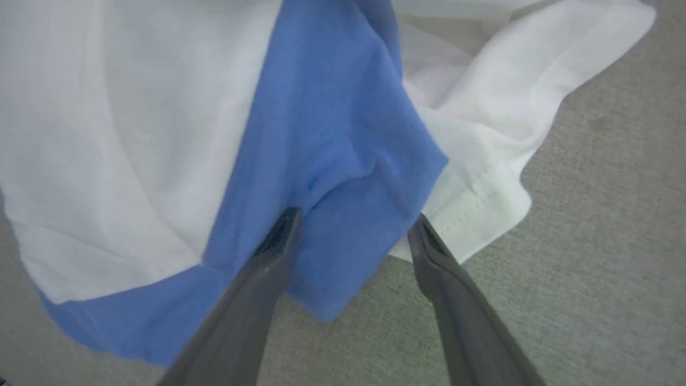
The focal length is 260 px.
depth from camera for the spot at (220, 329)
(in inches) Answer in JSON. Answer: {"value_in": 2.4}
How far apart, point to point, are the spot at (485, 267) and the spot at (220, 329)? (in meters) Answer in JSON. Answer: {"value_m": 0.091}
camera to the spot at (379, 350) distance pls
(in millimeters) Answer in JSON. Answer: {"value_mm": 103}
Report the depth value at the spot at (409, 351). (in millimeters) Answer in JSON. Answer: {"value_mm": 102}
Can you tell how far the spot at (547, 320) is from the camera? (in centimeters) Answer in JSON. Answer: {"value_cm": 9.5}
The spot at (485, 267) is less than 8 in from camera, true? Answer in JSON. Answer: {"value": true}
